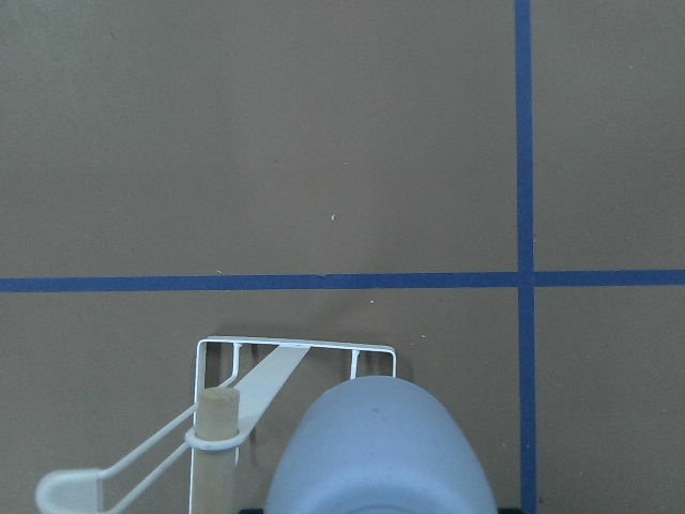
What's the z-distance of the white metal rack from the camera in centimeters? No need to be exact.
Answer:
18 centimetres
